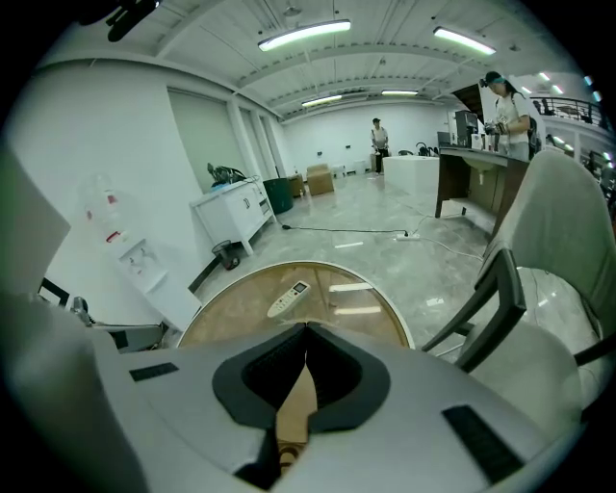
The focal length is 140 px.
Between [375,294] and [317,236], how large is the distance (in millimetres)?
1306

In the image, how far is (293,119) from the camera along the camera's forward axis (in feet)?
13.49

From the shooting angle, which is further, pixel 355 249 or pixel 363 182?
pixel 363 182

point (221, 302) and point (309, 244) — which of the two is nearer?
point (221, 302)

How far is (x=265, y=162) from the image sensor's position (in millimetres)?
3487

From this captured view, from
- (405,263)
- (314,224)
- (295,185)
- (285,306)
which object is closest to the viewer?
(285,306)

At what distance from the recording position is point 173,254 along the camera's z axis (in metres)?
1.12

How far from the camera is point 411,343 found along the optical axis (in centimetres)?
20.8

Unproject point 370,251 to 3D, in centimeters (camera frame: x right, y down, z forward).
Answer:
(51.9, 0.0, 116.2)

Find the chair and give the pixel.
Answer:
(549, 251)

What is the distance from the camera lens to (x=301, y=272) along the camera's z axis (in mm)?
504

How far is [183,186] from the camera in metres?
1.23

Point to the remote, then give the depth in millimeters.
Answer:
[289,298], 350 millimeters

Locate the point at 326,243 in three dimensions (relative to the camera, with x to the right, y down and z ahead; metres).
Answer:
(0.189, -0.086, 1.443)

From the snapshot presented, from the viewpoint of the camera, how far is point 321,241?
1507mm

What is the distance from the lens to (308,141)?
4.59 m

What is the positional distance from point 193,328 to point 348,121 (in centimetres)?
633.0

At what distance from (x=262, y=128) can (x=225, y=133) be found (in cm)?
147.1

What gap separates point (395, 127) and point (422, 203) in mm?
4484
